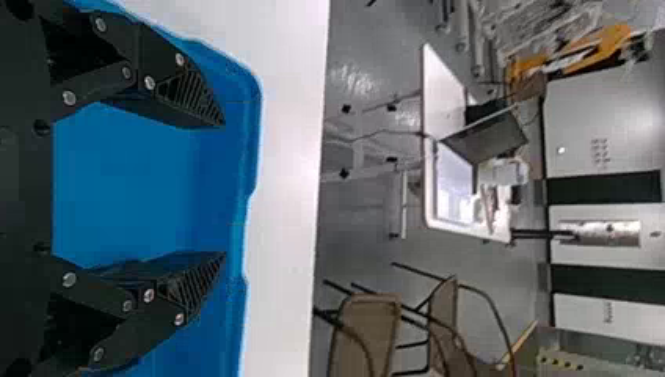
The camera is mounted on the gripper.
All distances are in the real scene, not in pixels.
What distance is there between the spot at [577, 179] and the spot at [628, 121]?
1.69 m
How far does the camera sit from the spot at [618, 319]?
Somewhere near 7.62 m.
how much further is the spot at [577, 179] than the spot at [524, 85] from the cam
Estimated 4.67 m.
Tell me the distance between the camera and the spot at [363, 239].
It's about 1.99 m away.
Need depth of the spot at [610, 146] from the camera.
About 8.28 m from the camera.
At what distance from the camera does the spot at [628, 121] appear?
I'd say 8.09 m.
